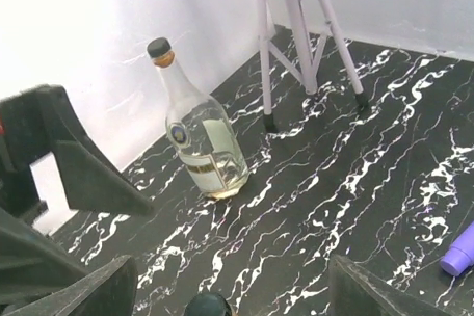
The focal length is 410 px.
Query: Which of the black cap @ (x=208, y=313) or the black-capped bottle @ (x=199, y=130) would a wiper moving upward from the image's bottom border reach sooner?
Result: the black cap
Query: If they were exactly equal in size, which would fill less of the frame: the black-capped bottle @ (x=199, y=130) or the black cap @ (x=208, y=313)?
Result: the black-capped bottle
